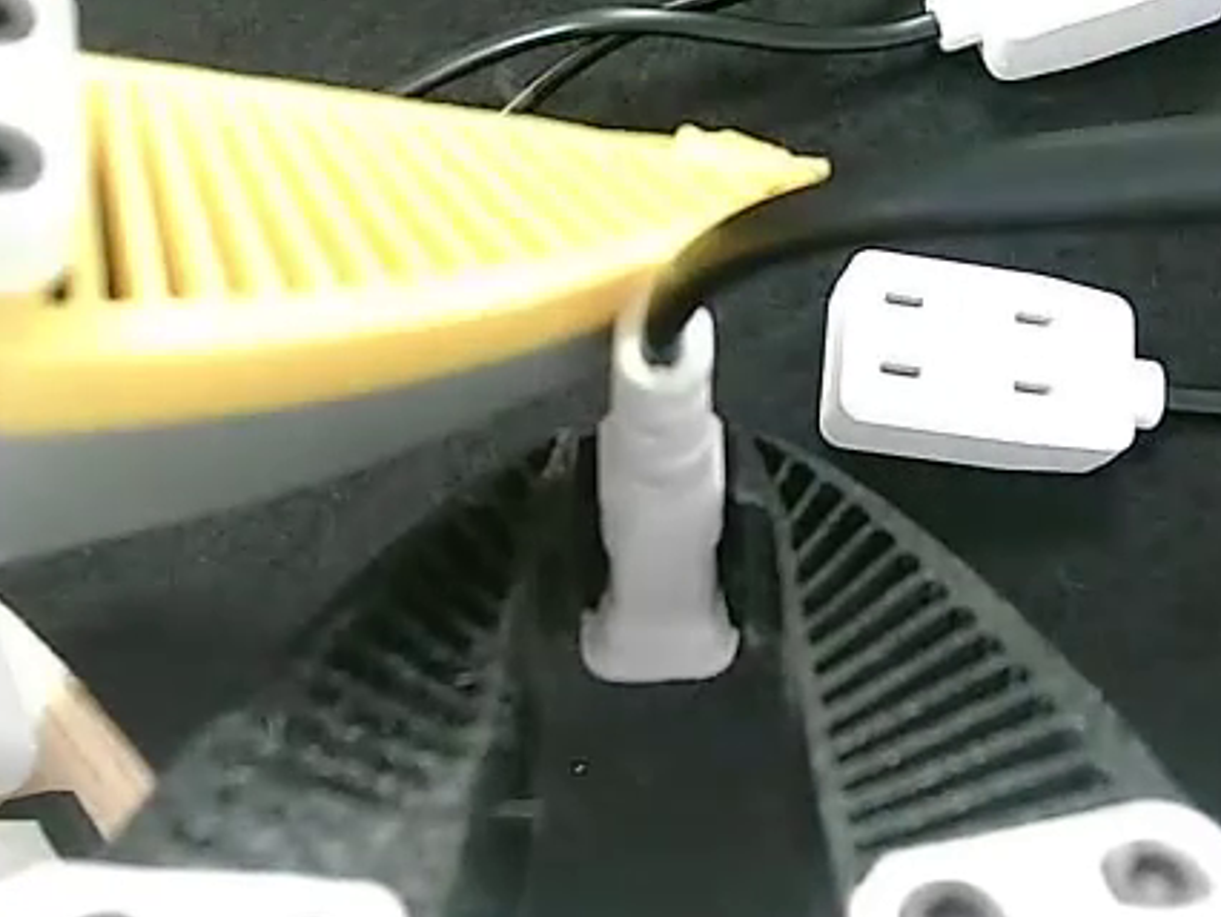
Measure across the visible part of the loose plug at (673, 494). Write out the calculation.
Real span ~ 1.2 cm
Opposite edges: (597, 494), (726, 494)
Apparent span = 726 - 597 = 129 px
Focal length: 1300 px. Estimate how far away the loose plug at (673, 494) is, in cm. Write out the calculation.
Distance from the camera = focal length * real span / apparent span = 1300 * 1.2 / 129 = 12.1 cm
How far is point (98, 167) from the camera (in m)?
0.081
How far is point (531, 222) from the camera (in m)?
0.091
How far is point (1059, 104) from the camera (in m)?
0.248
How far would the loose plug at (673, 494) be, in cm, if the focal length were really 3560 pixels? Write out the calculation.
Distance from the camera = focal length * real span / apparent span = 3560 * 1.2 / 129 = 33.1 cm
